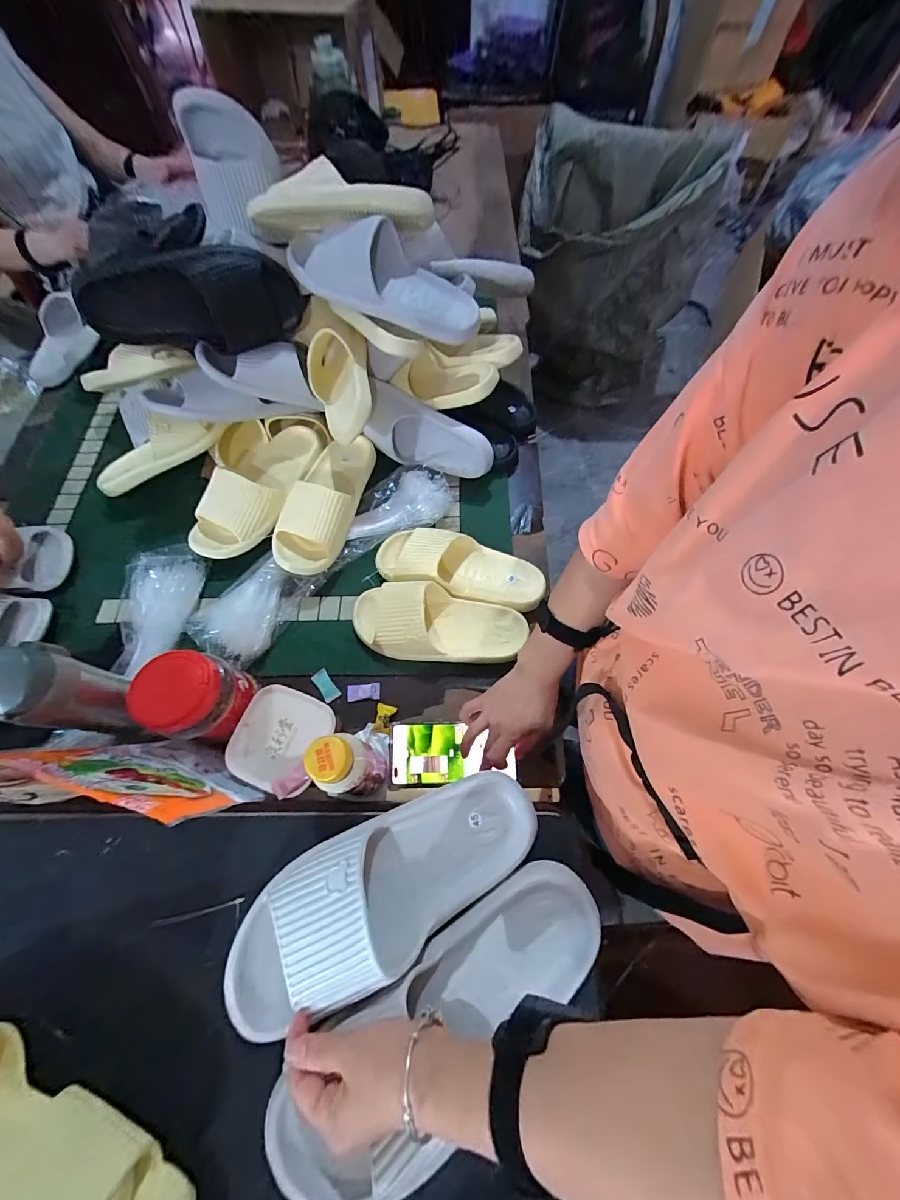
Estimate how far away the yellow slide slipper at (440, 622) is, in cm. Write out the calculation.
Opposite edges: (352, 619), (529, 627)
Actual size across the line of sight ≈ 24.6 cm
Size in pixels = √((529 - 352)² + (627 - 619)²) = 177 px
Focal length ≈ 410 px
Depth = focal length · actual size / size in pixels = 410 · 24.6 / 177 = 57.0 cm
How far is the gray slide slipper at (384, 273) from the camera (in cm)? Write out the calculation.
Opposite edges: (289, 246), (480, 317)
Actual size across the line of sight ≈ 28.4 cm
Size in pixels = √((480 - 289)² + (317 - 246)²) = 204 px
Depth = focal length · actual size / size in pixels = 410 · 28.4 / 204 = 57.1 cm
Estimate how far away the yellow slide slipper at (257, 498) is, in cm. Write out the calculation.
Opposite edges: (292, 418), (205, 559)
Actual size across the line of sight ≈ 26.3 cm
Size in pixels = √((292 - 205)² + (559 - 418)²) = 166 px
Depth = focal length · actual size / size in pixels = 410 · 26.3 / 166 = 65.0 cm
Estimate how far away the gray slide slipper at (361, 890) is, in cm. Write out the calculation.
Opposite edges: (224, 985), (535, 816)
Actual size across the line of sight ≈ 30.7 cm
Size in pixels = √((535 - 224)² + (985 - 816)²) = 354 px
Depth = focal length · actual size / size in pixels = 410 · 30.7 / 354 = 35.6 cm
